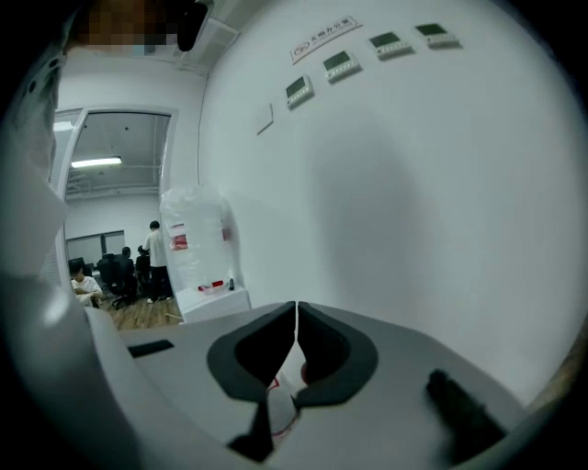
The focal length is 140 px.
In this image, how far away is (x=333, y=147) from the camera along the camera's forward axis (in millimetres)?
271

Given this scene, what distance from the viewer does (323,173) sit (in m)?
0.296

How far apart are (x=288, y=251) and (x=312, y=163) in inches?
9.60

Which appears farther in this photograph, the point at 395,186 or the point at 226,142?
the point at 226,142

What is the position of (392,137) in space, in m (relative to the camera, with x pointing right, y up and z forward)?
(0.177, 0.179, 0.192)

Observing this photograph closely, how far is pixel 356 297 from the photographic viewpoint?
0.922 feet

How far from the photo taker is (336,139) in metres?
0.262

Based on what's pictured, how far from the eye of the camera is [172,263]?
2.904ft

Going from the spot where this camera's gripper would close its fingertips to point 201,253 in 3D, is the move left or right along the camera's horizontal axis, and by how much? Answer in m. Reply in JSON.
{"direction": "left", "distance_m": 0.370}

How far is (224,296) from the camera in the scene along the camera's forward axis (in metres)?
0.513

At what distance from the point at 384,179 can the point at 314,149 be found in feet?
0.578

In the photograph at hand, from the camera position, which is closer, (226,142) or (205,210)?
(205,210)

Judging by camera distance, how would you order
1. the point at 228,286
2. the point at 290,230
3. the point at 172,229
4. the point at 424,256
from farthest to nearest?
1. the point at 228,286
2. the point at 172,229
3. the point at 290,230
4. the point at 424,256

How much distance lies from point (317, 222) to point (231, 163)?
50.3 centimetres

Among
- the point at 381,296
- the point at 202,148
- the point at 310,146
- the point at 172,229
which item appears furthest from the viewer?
the point at 202,148

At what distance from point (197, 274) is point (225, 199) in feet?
1.197

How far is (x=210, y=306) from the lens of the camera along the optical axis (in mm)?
462

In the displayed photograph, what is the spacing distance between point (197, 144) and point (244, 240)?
1.088 metres

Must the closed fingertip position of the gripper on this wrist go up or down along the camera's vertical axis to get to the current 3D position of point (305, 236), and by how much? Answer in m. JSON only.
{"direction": "up", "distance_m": 0.049}

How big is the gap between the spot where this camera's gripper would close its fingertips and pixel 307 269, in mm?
260

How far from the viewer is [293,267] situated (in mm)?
392

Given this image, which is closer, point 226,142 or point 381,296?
point 381,296

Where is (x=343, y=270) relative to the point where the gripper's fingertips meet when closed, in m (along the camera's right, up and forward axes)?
(0.112, -0.027, 0.190)

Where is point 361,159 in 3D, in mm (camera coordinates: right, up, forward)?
(129, 149, 238)

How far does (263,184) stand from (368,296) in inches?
17.00

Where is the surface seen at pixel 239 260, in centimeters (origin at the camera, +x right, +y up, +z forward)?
(-26.0, -11.7, 60.4)

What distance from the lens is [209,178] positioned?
75.9 centimetres
